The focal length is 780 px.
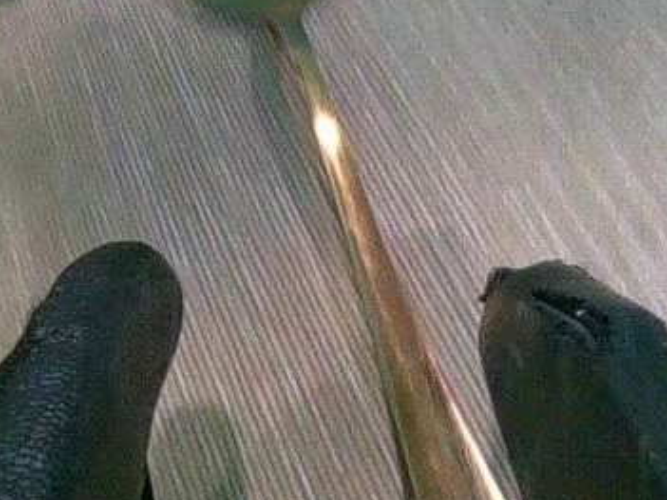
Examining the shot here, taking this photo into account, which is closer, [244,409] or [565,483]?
[565,483]

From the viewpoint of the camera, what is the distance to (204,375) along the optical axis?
144 millimetres

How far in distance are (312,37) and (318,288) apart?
57mm

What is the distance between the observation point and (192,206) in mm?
157

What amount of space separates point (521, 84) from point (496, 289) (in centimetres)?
6.9

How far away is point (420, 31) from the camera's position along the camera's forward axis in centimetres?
16.5

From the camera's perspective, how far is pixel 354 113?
160mm

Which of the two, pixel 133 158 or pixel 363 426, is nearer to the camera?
pixel 363 426

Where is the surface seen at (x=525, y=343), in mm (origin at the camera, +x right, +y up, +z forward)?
(22, -11, 91)

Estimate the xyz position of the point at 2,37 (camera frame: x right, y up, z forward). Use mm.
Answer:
(-78, 50, 175)

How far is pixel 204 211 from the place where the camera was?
0.512 ft

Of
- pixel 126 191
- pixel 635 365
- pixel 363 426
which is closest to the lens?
pixel 635 365

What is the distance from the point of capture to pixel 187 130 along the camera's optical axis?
16.3 cm

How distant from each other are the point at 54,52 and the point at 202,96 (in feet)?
0.12

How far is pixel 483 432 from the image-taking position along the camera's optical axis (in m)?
0.13

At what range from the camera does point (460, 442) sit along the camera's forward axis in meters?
0.13

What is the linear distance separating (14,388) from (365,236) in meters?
0.09

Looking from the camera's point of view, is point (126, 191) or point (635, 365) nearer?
point (635, 365)

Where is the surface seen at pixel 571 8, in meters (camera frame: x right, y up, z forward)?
(0.049, 0.050, 0.163)

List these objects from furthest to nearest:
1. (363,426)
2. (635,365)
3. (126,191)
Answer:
(126,191) > (363,426) > (635,365)

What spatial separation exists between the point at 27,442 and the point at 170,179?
0.10m

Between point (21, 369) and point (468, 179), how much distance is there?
10.2 centimetres

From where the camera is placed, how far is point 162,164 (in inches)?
6.34
